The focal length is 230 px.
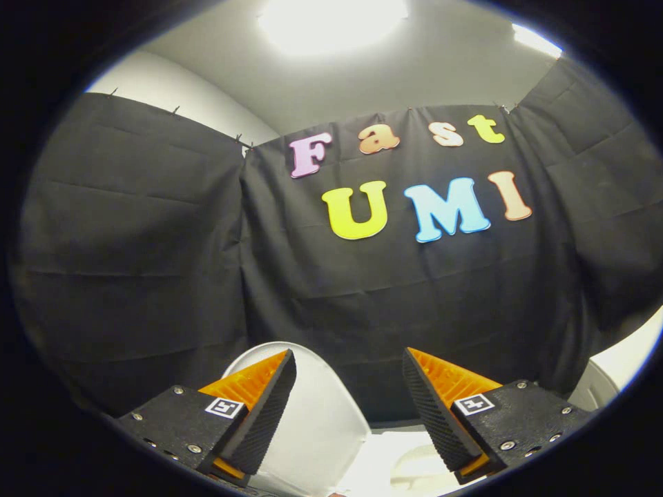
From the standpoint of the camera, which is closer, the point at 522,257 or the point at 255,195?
the point at 522,257

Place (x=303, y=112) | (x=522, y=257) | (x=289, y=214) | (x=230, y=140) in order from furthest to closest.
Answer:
1. (x=303, y=112)
2. (x=230, y=140)
3. (x=289, y=214)
4. (x=522, y=257)

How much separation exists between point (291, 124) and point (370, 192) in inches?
90.32

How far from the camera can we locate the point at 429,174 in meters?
1.029

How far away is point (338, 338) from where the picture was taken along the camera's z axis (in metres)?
0.991

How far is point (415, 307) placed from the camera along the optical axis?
0.906m

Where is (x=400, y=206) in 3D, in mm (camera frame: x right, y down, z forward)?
(328, -239, 1041)

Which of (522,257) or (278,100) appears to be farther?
(278,100)

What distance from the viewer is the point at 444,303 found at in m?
0.866

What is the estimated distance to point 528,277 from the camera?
2.443ft

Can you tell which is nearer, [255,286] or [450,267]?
[450,267]

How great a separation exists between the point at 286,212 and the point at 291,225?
0.332 feet

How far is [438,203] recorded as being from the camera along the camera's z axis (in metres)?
0.969

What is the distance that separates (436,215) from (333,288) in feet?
2.049

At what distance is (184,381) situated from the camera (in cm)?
61.6

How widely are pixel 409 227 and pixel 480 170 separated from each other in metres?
0.554

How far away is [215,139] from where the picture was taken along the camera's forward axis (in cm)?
123.9

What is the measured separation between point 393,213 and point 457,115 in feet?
3.173

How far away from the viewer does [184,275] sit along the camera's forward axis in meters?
0.845

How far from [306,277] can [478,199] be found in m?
0.958

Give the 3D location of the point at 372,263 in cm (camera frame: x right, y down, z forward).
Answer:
(18.6, 7.7, 101.5)

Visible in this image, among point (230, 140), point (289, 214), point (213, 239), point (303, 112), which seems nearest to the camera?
point (213, 239)

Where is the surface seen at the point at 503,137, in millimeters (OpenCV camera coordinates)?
(1024, -814, 915)
